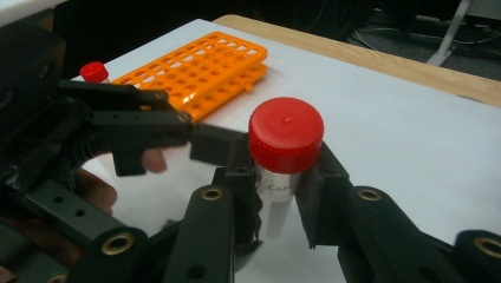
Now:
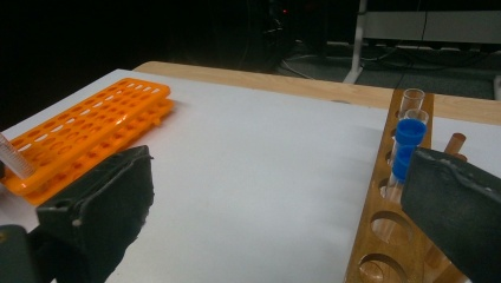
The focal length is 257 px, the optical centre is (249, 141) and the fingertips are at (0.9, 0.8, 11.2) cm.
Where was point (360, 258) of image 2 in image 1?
out of view
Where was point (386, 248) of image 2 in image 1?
out of view
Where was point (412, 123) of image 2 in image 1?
out of view
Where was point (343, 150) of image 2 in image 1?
[484, 166]
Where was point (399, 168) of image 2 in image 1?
out of view
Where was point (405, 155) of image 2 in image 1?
out of view
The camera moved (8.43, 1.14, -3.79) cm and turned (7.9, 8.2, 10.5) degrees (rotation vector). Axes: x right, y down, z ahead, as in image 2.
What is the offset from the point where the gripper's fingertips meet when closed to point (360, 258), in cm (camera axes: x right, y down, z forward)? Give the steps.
Same point in image 1: out of view, so can't triangulate
Estimated depth ≈ 13.9 cm
Right of the camera = (x - centre x) × depth / focal length = (360 - 249) × 13.9 / 257 = 6.0 cm
Down from the camera = (y - centre y) × depth / focal length = (258 - 141) × 13.9 / 257 = 6.3 cm
From the fingertips = (right, down, depth) - fingertips = (6.0, 6.3, 13.9) - (0.9, 0.8, 11.2) = (5.1, 5.5, 2.7) cm
Would the fingertips close on that exact spot? no
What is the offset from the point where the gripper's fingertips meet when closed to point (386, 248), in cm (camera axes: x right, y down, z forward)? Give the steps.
Same point in image 1: out of view, so can't triangulate
Estimated depth ≈ 14.0 cm
Right of the camera ≈ 7.6 cm
Down from the camera ≈ 5.9 cm
From the fingertips = (right, down, depth) - fingertips = (7.6, 5.9, 14.0) - (0.9, 0.8, 11.2) = (6.7, 5.1, 2.8) cm
Would the fingertips close on that exact spot? no
